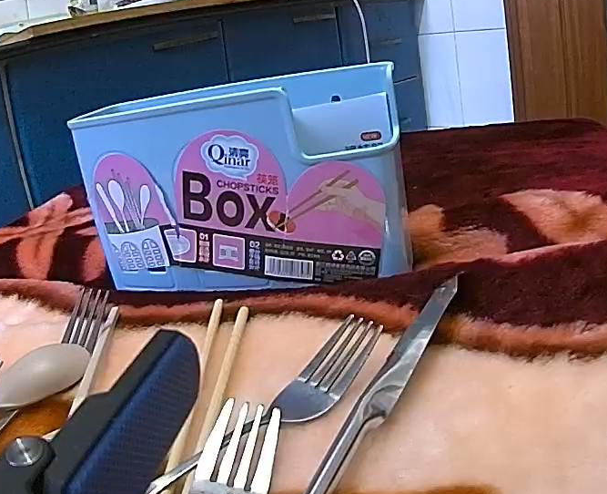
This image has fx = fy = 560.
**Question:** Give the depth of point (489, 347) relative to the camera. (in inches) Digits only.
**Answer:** 8.3

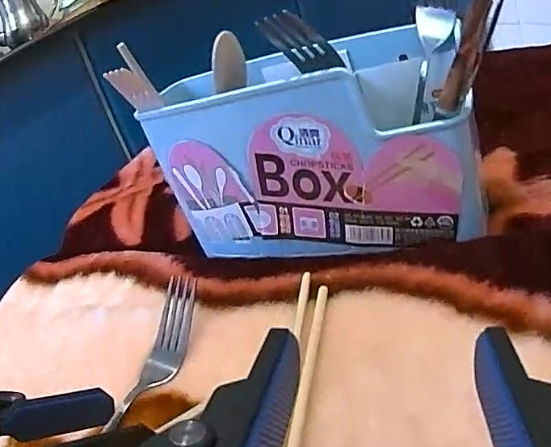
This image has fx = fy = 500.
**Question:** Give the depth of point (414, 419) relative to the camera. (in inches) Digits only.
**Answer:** 6.8

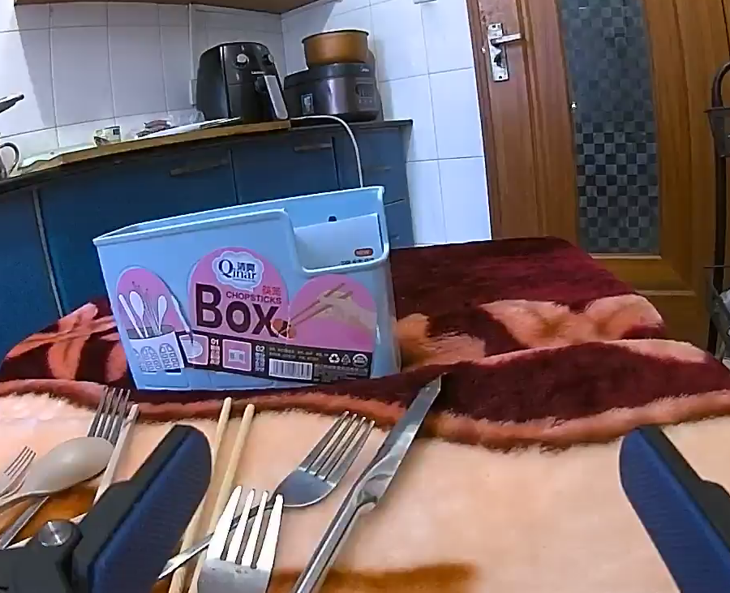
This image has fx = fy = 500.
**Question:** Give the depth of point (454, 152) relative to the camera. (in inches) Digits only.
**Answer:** 62.4

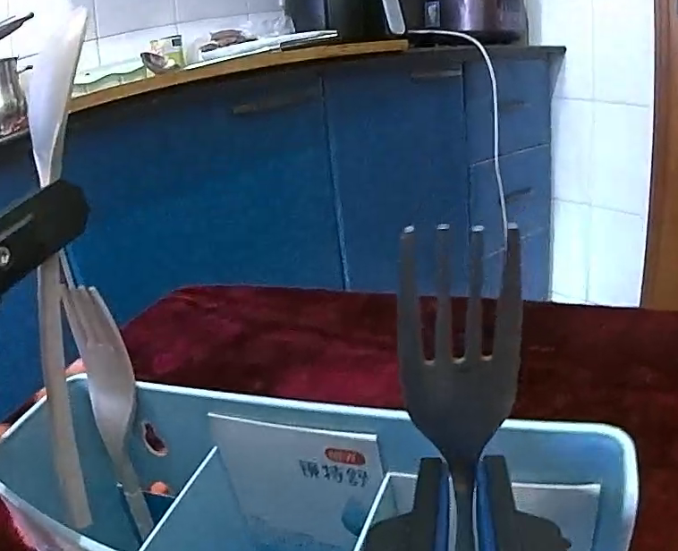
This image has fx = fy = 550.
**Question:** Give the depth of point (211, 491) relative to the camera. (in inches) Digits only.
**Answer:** 6.6

